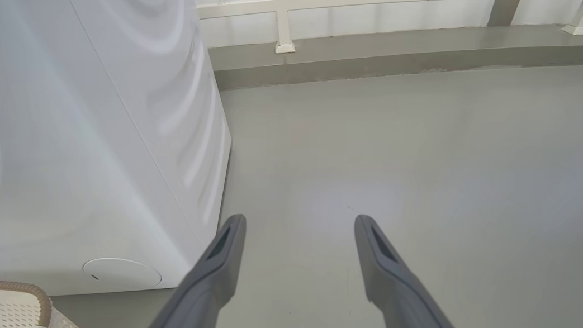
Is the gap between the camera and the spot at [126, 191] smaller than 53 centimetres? Yes
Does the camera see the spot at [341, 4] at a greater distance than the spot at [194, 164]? Yes
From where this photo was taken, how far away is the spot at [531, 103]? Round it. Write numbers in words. Seventy-six centimetres
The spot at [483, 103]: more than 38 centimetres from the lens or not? Yes
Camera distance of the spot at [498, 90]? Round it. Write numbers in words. Eighty-two centimetres
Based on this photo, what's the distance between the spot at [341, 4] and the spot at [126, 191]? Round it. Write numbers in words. Eighty-six centimetres
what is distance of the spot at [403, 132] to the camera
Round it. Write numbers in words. Seventy centimetres
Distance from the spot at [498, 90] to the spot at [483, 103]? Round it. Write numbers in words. Ten centimetres
